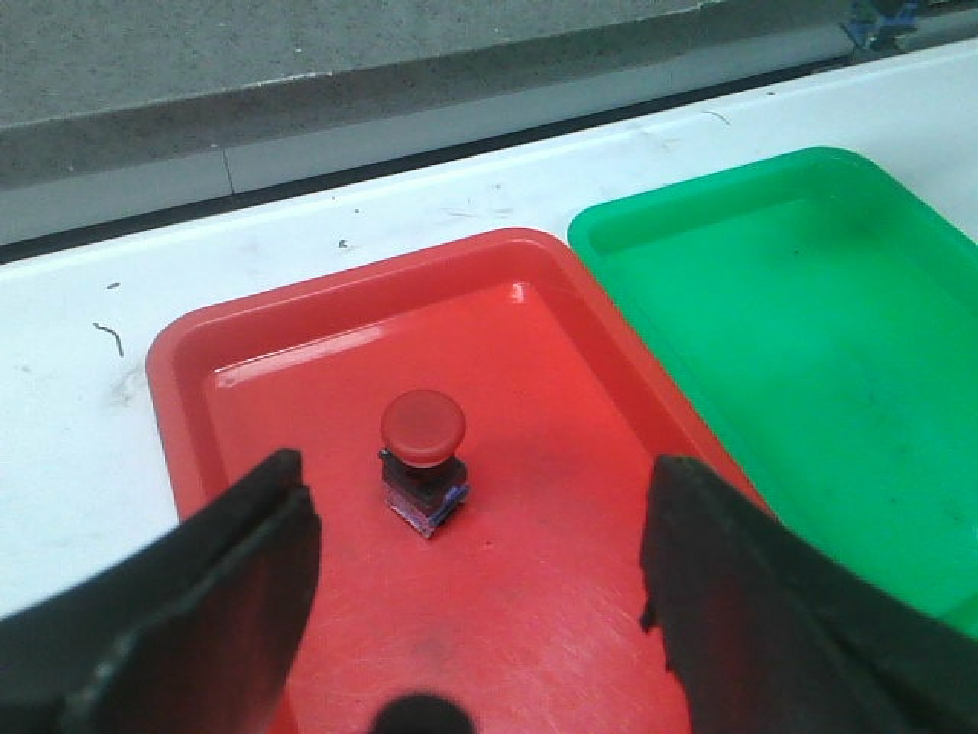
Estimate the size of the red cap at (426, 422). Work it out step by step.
Physical size: about 3.7 cm
Opposite edges: (395, 454), (452, 397)
Size in the image = sqrt((452 - 395)^2 + (454 - 397)^2) = 81 px
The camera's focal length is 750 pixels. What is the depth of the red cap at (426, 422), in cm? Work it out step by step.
Depth = focal length * physical size / size in the image = 750 * 3.7 / 81 = 34.3 cm
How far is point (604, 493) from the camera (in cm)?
40.1
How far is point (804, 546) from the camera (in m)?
0.085
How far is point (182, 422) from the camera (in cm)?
38.4
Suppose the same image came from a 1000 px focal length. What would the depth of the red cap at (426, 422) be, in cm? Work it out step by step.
Depth = focal length * physical size / size in the image = 1000 * 3.7 / 81 = 45.7 cm
